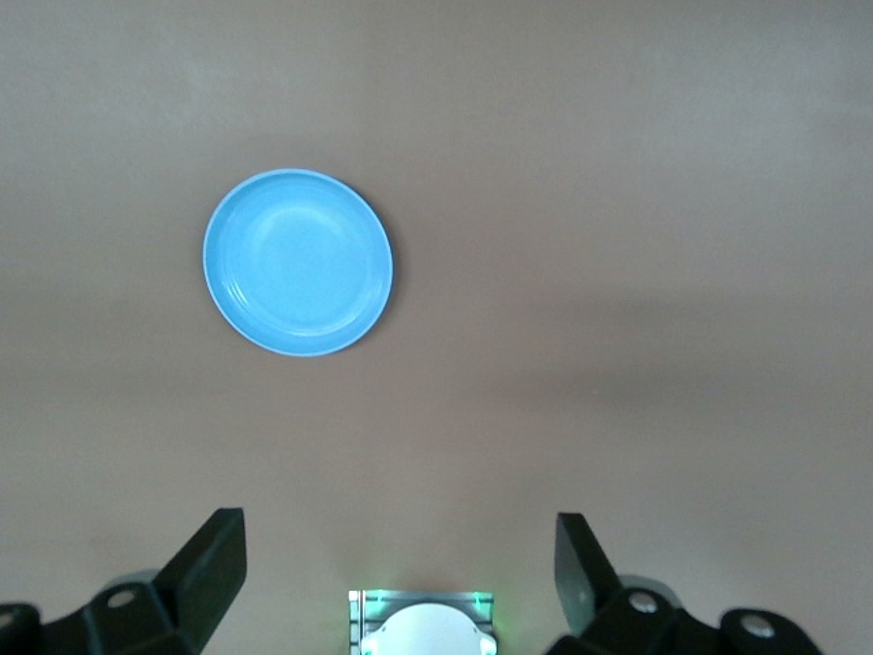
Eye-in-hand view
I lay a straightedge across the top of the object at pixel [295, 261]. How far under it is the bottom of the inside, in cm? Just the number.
1.6

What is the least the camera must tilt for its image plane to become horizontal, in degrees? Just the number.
17

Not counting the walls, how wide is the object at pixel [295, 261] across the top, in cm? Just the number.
18.7

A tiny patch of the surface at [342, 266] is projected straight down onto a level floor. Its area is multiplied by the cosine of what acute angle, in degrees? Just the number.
3

